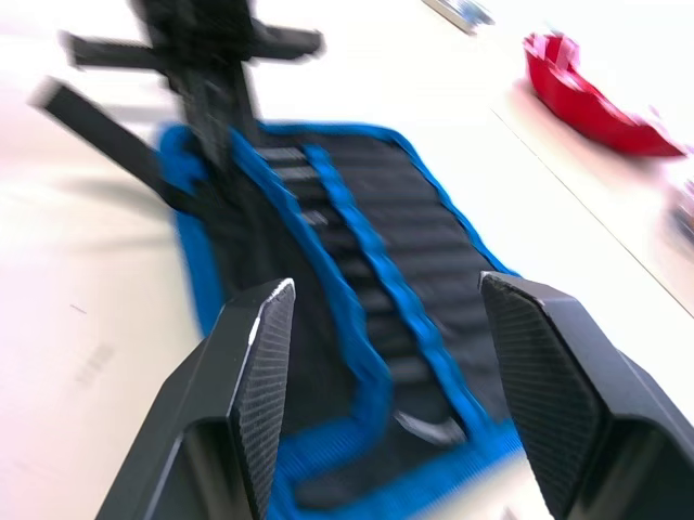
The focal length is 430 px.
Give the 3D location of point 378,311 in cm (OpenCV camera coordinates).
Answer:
(1.3, 2.2, 17.6)

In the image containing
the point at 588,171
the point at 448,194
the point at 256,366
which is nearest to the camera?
the point at 256,366

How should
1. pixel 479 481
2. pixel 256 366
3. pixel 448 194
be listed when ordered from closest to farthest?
1. pixel 256 366
2. pixel 479 481
3. pixel 448 194

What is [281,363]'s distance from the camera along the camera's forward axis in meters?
0.08

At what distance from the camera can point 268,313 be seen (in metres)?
0.08

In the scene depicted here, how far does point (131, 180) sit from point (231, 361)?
14.1 cm

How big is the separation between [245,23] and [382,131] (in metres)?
0.12

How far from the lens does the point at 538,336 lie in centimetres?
7.1

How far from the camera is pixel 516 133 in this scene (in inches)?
14.62

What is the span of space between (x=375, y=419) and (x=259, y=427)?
0.09 m

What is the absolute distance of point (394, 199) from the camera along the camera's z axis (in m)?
0.24

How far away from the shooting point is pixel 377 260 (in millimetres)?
196

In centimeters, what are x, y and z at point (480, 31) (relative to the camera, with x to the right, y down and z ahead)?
(17.7, -29.8, 55.5)

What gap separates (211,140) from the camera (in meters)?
0.19

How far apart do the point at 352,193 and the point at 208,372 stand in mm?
172

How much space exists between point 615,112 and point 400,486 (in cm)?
43.6

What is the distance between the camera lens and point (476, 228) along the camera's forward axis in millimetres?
244

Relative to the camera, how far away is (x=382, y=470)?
0.14 metres

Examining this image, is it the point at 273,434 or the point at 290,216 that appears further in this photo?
the point at 290,216

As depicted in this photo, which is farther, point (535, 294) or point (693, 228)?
point (693, 228)

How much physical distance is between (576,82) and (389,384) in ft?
1.38

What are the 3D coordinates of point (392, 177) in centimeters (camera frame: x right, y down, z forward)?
(2.7, -4.8, 25.3)

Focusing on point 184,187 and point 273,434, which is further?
point 184,187
